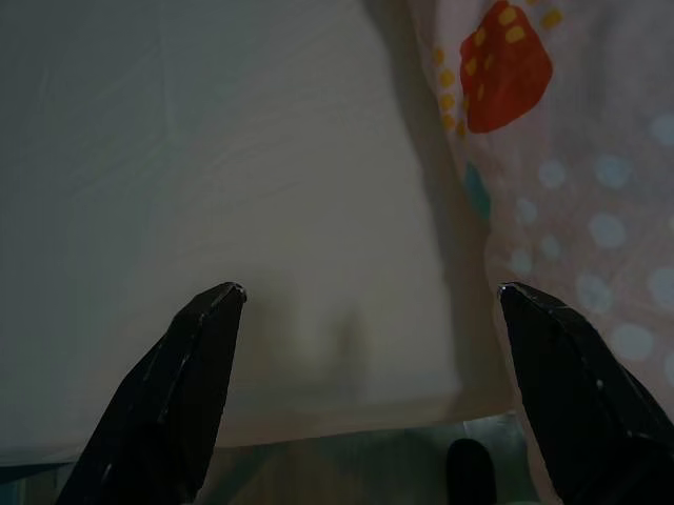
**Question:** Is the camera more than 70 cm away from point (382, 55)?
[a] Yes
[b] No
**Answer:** [b]

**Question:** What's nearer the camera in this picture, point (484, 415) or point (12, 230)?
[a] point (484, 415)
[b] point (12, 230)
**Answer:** [a]

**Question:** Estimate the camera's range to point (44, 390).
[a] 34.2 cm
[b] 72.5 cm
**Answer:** [a]

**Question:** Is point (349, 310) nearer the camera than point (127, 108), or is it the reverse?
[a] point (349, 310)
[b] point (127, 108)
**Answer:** [a]

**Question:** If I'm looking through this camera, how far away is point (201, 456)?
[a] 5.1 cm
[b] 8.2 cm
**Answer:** [b]

